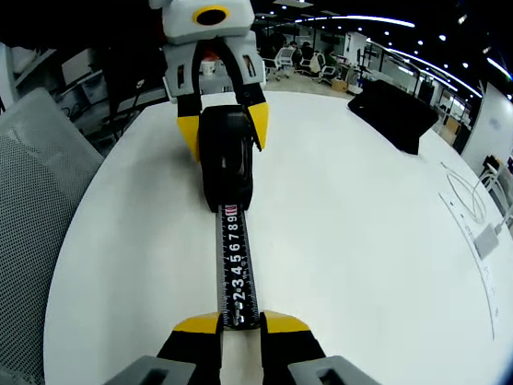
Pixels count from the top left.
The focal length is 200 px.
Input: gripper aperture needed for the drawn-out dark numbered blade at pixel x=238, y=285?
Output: 0.020 metres
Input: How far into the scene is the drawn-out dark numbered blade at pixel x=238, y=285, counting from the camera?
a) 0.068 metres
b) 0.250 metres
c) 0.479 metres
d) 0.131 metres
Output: d) 0.131 metres
